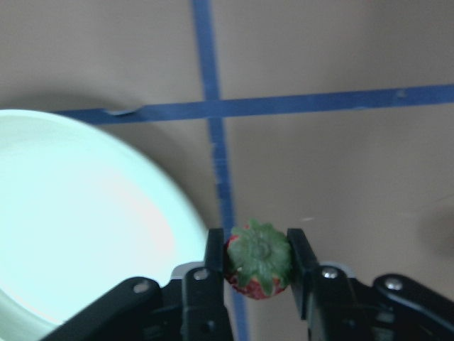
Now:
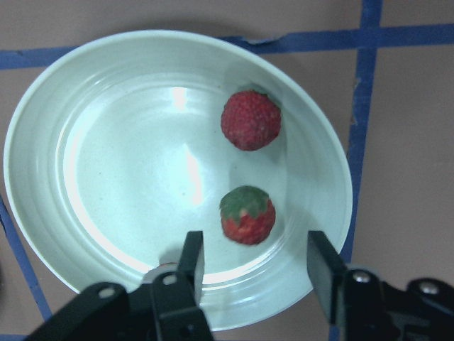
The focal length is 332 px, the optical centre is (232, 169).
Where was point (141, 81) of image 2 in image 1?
[23, 147]
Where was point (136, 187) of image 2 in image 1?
[34, 237]
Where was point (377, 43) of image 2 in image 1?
[222, 113]
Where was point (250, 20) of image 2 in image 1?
[110, 96]
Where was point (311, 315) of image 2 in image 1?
out of view
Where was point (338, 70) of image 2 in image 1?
[193, 136]
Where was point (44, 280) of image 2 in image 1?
out of view
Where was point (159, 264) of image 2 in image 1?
hidden
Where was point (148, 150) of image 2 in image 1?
[40, 205]
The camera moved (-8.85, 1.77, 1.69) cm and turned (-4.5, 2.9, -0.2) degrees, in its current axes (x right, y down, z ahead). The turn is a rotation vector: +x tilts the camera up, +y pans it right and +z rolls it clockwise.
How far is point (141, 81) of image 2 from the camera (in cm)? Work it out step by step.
In image 1: (23, 147)
Lens distortion: small
Without the rotation = (23, 147) rotated by (4.5, -2.9, 0.2) degrees = (-3, 119)
Parallax in x = -3 − 141 = -144 px
Pixels from centre = -3 − 232 = -235 px
Depth = (focal length × move right − pixels from centre × move ahead) / parallax = (332 × (-8.85) − (-235) × 1.69) / (-144) = (-2938.2 − (-397.15)) / (-144) = -2541.05 / (-144) = 17.6 cm
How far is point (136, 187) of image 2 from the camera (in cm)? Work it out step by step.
In image 1: (34, 237)
Lens distortion: small
Without the rotation = (34, 237) rotated by (4.5, -2.9, 0.2) degrees = (13, 211)
Parallax in x = 13 − 136 = -123 px
Pixels from centre = 13 − 232 = -219 px
Depth = (focal length × move right − pixels from centre × move ahead) / parallax = (332 × (-8.85) − (-219) × 1.69) / (-123) = (-2938.2 − (-370.11)) / (-123) = -2568.09 / (-123) = 20.9 cm
